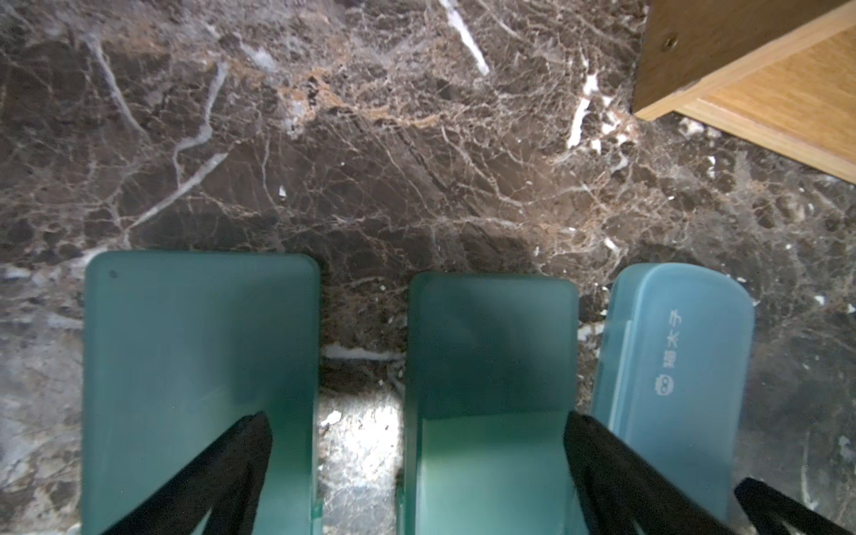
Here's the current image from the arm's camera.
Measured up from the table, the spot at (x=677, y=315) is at 19 millimetres.
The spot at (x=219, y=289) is 27 millimetres above the table.
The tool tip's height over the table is 42 millimetres.
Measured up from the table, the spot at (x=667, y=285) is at 17 millimetres.
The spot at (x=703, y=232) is 0 millimetres above the table.
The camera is 136 millimetres above the table.
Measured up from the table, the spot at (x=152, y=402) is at 27 millimetres.
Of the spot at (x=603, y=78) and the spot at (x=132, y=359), the spot at (x=603, y=78) is lower.
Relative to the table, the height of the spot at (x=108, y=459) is 27 millimetres.
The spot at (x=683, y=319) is 19 millimetres above the table.
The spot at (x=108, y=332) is 26 millimetres above the table.
